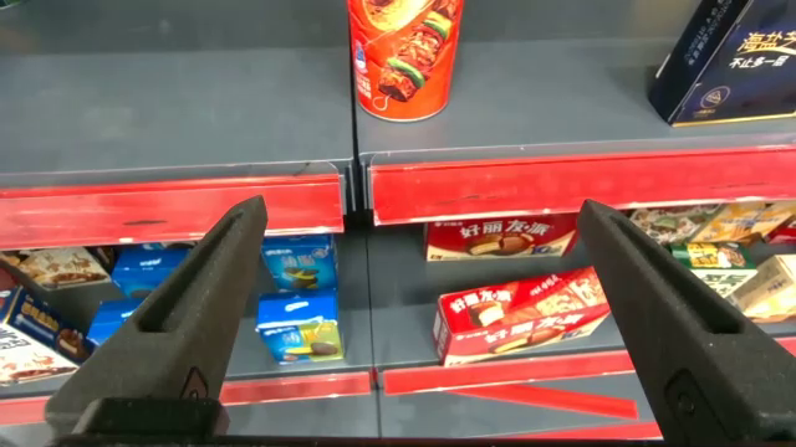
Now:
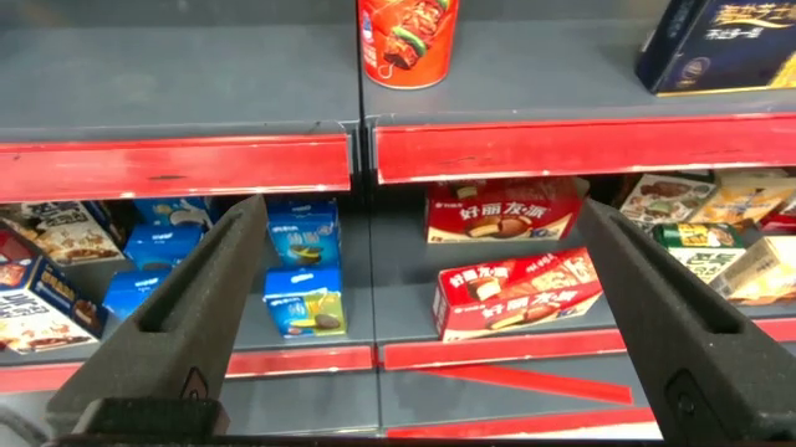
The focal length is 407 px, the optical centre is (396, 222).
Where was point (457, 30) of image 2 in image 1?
[457, 56]
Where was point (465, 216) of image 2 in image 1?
[466, 234]
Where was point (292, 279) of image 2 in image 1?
[287, 308]
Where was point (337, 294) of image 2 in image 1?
[333, 323]
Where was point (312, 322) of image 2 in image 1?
[308, 349]
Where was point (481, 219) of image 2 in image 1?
[482, 237]
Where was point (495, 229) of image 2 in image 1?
[496, 246]
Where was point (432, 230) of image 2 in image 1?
[431, 248]
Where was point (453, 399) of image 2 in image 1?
[454, 416]
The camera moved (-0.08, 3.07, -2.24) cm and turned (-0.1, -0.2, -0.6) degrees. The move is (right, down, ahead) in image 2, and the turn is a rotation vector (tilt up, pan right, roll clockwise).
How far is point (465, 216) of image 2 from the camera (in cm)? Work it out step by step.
Match in image 1: (466, 234)
Lens distortion: small
Corrected for the turn = (466, 234) rotated by (0.1, 0.2, 0.6) degrees = (467, 234)
Disparity in y = 234 - 216 = 18 px
Pixels from centre = 234 - 222 = 12 px
Depth = (focal length * move down - pixels from centre * move ahead) / disparity = (407 * 3.07 - 12 * (-2.24)) / 18 = (1249.49 - (-26.88)) / 18 = 1276.37 / 18 = 70.9 cm
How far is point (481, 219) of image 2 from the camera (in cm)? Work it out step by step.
Match in image 1: (482, 237)
Lens distortion: small
Corrected for the turn = (482, 237) rotated by (0.1, 0.2, 0.6) degrees = (483, 237)
Disparity in y = 237 - 219 = 18 px
Pixels from centre = 237 - 222 = 15 px
Depth = (focal length * move down - pixels from centre * move ahead) / disparity = (407 * 3.07 - 15 * (-2.24)) / 18 = (1249.49 - (-33.6)) / 18 = 1283.09 / 18 = 71.3 cm
